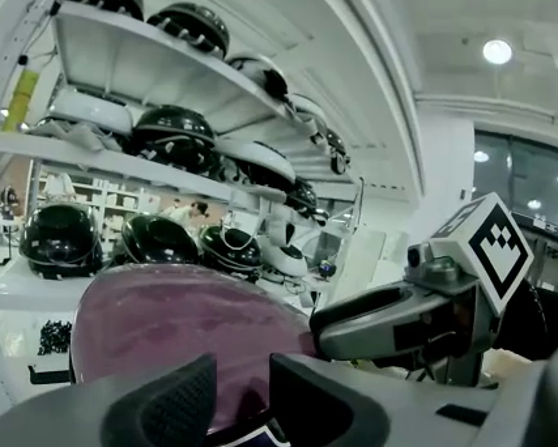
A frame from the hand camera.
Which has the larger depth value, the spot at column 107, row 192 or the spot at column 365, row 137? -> the spot at column 107, row 192
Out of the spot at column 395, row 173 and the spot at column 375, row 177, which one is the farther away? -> the spot at column 375, row 177
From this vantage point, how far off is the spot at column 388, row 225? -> approximately 14.2 feet
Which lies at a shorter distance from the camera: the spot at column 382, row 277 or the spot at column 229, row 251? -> the spot at column 229, row 251
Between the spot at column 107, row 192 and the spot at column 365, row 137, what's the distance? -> approximately 17.3 feet
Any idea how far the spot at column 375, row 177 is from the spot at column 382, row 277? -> approximately 6.8 feet
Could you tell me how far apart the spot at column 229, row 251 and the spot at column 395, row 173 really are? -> approximately 10.4 feet
